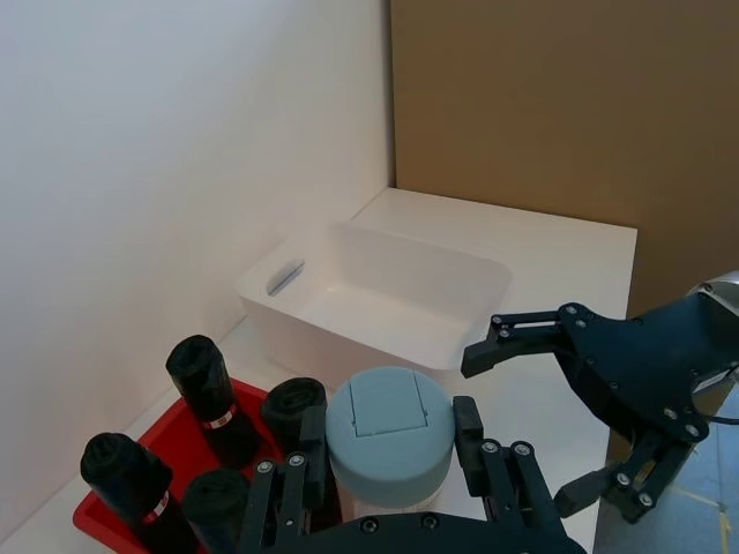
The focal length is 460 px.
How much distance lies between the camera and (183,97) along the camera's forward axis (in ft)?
1.641

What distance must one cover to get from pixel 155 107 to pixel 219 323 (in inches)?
11.56

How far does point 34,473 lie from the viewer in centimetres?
44.1

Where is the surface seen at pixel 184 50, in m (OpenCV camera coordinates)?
(-0.202, -0.239, 0.488)

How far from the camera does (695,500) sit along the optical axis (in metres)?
1.025

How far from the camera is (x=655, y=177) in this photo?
74.9 centimetres

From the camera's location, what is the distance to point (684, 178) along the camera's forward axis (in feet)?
2.394

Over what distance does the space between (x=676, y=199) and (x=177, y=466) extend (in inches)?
32.53

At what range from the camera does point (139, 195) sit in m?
0.478

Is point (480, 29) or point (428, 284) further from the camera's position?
point (480, 29)

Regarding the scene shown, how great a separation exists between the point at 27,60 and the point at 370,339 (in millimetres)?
459

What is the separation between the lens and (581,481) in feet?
0.622

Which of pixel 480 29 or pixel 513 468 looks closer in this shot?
pixel 513 468

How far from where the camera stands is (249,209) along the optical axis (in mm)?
639

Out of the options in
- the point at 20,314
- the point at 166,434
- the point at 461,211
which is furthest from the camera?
the point at 461,211

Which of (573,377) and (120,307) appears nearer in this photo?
(573,377)

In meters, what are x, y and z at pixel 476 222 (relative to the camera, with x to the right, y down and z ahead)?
(0.199, -0.092, 0.862)

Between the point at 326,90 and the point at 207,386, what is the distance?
0.534m

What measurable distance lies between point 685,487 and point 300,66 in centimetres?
122.4

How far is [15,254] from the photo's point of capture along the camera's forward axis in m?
0.385

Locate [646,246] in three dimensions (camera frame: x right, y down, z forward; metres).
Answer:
(0.493, -0.044, 0.811)

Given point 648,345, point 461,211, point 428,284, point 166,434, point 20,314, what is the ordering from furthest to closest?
point 461,211 > point 428,284 > point 166,434 > point 20,314 > point 648,345

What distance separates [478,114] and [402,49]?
19.2 centimetres
